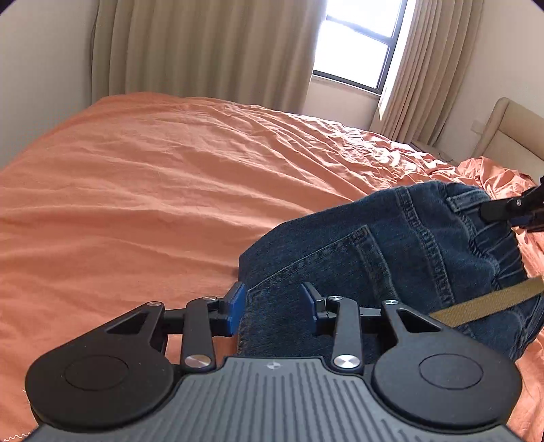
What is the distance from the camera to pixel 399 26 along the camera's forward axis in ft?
4.002

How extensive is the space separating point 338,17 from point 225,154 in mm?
1560

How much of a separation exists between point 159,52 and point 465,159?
2.174 m

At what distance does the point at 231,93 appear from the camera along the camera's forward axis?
4.503ft

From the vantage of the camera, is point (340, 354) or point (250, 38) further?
point (250, 38)

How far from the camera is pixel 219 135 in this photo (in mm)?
613

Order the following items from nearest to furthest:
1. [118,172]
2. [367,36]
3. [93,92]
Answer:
[118,172], [93,92], [367,36]

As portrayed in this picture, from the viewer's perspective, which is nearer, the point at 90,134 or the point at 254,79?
the point at 90,134

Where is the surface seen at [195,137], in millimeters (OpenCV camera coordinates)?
(-190, -218, 572)

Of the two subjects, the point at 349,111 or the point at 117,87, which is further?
the point at 349,111

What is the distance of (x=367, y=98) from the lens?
157.9cm

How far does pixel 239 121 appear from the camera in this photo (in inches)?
28.36

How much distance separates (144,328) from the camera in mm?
72

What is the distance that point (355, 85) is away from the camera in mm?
1557

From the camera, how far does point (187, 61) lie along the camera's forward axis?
47.32 inches

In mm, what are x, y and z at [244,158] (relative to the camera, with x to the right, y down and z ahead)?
(-61, -143, 519)

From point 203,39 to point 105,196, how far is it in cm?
131.5

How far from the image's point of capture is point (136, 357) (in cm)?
5.6

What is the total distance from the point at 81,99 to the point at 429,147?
250.2 cm

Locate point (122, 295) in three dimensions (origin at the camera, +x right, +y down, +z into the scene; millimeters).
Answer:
(-163, 74, 233)

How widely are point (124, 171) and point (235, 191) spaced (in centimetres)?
21.2

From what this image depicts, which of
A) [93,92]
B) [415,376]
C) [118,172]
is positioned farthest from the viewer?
[93,92]

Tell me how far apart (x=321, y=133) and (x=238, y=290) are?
80.8 centimetres
